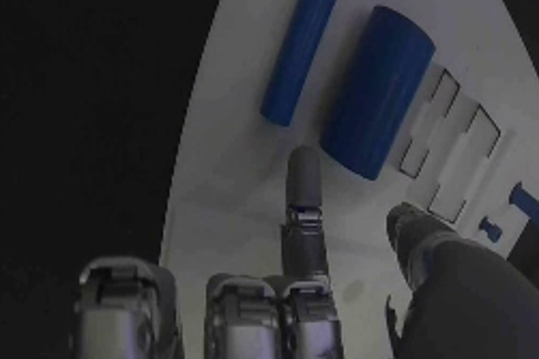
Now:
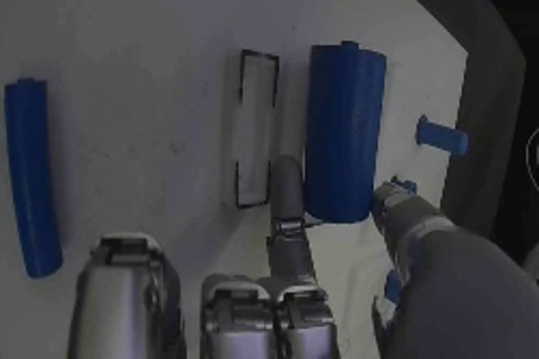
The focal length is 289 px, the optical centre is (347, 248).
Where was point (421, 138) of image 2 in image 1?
[513, 199]
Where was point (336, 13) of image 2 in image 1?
[492, 71]
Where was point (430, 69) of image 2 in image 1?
[535, 147]
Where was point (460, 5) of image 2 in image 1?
out of view
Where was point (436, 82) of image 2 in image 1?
[536, 160]
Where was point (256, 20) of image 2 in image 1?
[448, 47]
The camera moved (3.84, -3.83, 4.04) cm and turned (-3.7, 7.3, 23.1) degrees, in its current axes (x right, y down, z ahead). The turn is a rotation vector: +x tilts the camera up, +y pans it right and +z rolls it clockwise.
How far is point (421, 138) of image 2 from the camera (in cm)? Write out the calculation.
In image 1: (513, 199)
Lens distortion: too large to triangulate
Depth ≈ 23.1 cm
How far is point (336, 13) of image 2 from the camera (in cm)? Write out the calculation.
In image 1: (492, 71)
Lens distortion: too large to triangulate
Depth ≈ 14.3 cm
